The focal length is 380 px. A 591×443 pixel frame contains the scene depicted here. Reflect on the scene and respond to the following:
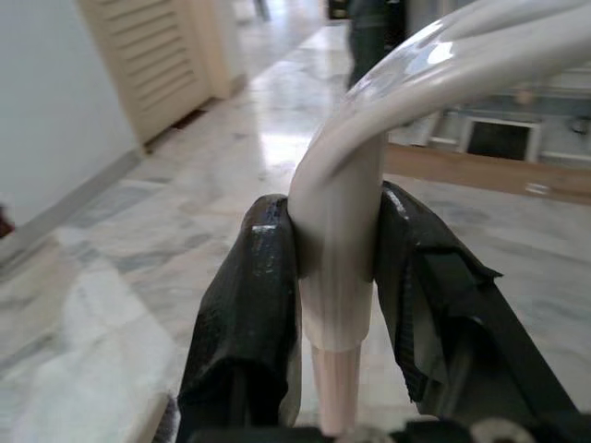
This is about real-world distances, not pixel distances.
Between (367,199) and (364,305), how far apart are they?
0.040 m

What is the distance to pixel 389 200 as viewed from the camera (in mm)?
83

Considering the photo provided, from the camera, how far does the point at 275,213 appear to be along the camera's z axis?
0.080m

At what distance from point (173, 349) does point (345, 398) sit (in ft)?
2.867

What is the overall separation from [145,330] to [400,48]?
3.368ft

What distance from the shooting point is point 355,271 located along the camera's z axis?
3.53 inches

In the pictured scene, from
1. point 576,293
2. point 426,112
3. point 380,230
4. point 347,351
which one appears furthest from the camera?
point 576,293

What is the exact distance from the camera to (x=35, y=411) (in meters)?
0.843

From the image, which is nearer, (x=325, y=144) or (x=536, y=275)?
(x=325, y=144)

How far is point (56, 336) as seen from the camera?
3.206 feet

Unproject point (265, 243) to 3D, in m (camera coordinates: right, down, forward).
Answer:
(-0.005, 0.005, 0.067)

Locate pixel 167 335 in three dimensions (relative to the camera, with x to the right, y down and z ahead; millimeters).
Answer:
(-320, 296, 937)

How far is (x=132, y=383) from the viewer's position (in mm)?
859

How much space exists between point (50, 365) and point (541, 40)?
1.140 metres

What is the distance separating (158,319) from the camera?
3.200 feet

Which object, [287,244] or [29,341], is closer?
[287,244]

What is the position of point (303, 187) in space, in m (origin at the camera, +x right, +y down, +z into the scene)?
(0.002, -0.006, 0.076)

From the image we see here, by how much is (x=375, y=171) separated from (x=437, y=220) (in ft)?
0.054

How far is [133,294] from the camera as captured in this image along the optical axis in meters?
1.048

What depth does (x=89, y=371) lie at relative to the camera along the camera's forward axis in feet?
2.930

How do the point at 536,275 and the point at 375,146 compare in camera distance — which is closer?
the point at 375,146

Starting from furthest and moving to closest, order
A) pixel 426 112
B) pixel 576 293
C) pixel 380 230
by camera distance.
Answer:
pixel 576 293 > pixel 380 230 > pixel 426 112

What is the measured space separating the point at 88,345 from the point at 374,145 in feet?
3.546
